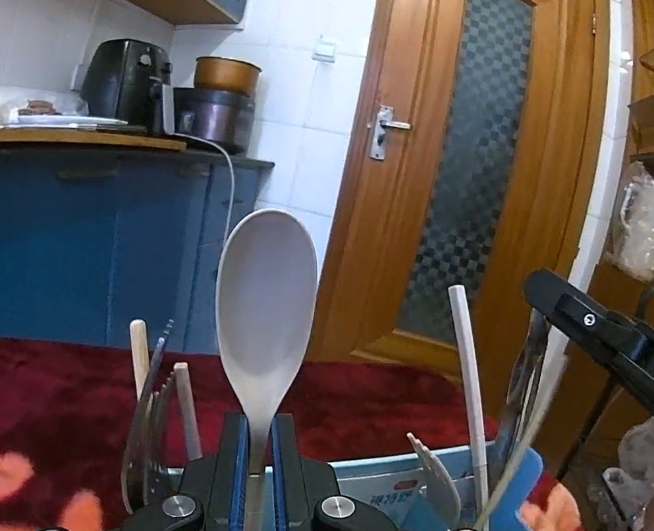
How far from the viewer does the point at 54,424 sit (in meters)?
0.240

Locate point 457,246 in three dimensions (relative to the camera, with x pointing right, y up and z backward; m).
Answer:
(0.442, 0.070, -1.360)

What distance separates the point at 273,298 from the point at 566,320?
0.128 metres

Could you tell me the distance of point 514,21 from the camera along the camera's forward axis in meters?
1.173

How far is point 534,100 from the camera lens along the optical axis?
1.225 metres

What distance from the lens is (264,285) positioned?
11.8 centimetres

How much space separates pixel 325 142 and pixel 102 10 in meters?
0.906

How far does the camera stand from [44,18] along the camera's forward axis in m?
0.837

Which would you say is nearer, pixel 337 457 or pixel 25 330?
pixel 337 457

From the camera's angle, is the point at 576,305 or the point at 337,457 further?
the point at 337,457

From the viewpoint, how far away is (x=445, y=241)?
136.0 cm

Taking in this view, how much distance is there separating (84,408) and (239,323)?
0.240 m

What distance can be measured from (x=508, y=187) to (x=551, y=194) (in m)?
0.165

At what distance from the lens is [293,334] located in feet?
0.394

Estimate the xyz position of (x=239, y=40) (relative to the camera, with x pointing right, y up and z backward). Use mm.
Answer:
(-298, 878, -1415)

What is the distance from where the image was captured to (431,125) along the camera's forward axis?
1.277 meters

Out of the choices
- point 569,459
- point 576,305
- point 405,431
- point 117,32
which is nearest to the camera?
point 576,305

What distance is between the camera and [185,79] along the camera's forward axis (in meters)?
1.486

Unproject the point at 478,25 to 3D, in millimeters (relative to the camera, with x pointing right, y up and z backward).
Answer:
(544, 824, -1193)

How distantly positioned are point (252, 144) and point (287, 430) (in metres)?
1.490

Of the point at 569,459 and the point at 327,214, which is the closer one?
the point at 569,459

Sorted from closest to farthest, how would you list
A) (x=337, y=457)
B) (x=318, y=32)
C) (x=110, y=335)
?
(x=337, y=457), (x=110, y=335), (x=318, y=32)

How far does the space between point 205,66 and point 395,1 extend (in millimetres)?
675
